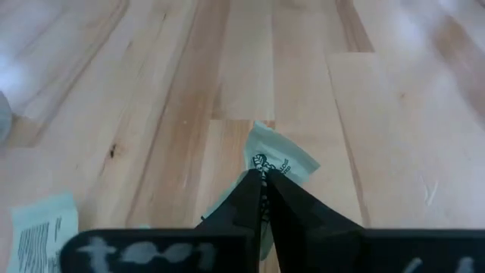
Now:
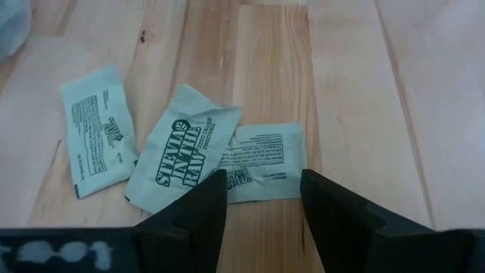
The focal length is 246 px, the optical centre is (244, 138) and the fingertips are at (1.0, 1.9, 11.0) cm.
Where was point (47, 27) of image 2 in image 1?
[22, 138]
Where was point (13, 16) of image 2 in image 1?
out of view
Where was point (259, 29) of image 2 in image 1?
[227, 146]
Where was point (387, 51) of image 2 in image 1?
[352, 174]
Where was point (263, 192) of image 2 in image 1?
out of view
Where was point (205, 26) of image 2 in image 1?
[175, 140]
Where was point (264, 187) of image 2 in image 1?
out of view
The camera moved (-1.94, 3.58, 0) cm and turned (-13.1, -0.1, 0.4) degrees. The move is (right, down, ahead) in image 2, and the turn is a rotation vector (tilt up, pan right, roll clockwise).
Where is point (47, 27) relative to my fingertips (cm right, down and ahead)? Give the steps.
In image 1: (22, 138)
Lens distortion: small
With the camera's turn undone = (22, 138) rotated by (13.1, 0.1, -0.4) degrees = (17, 82)
Disparity in y = 82 − 27 = 55 px
Pixels from centre = 82 − 138 = -56 px
Depth = (focal length × move down − pixels from centre × move ahead) / disparity = (246 × 3.58 − (-56) × 0) / 55 = (880.68 − 0) / 55 = 880.68 / 55 = 16.0 cm
Right of the camera ≈ -13.0 cm
Down from the camera ≈ -7.3 cm
From the fingertips = (right, down, depth) − fingertips = (-13.0, -7.3, 16.0) − (1.0, 1.9, 11.0) = (-14.0, -9.2, 5.0) cm
Would closing now pinch that exact spot? no
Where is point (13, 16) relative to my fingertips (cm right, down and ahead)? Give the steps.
In image 1: out of view, so can't triangulate
Estimated depth ≈ 14.1 cm
Right of the camera ≈ -13.4 cm
Down from the camera ≈ -7.1 cm
From the fingertips = (right, down, depth) − fingertips = (-13.4, -7.1, 14.1) − (1.0, 1.9, 11.0) = (-14.4, -9.0, 3.1) cm
Would closing now pinch that exact spot? no
